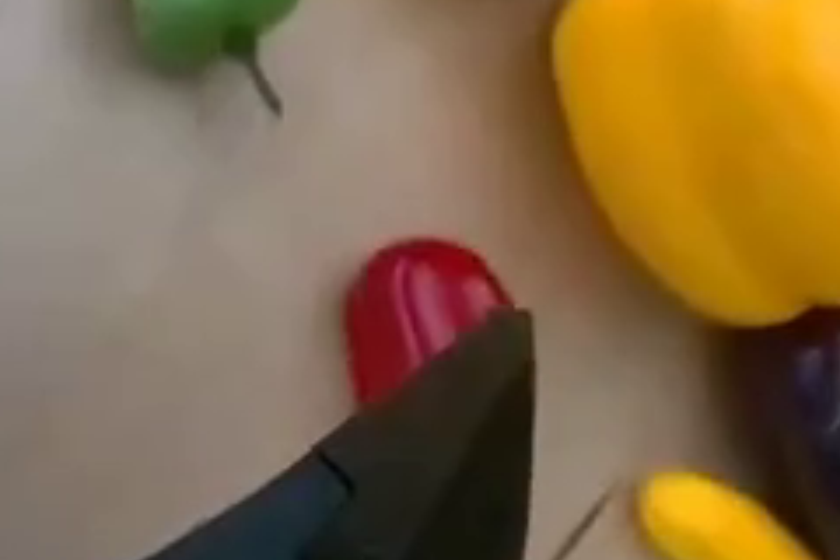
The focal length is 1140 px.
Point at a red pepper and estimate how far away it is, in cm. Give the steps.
Pixel: (428, 292)
Endpoints: (347, 349), (474, 256)
Apparent span = √((474 - 347)² + (349 - 256)²) = 157 px
True span ≈ 2.8 cm
Distance = focal length · true span / apparent span = 1140 · 2.8 / 157 = 20.3 cm
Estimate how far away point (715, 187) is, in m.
0.209
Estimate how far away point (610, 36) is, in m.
0.215
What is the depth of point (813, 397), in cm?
24.3
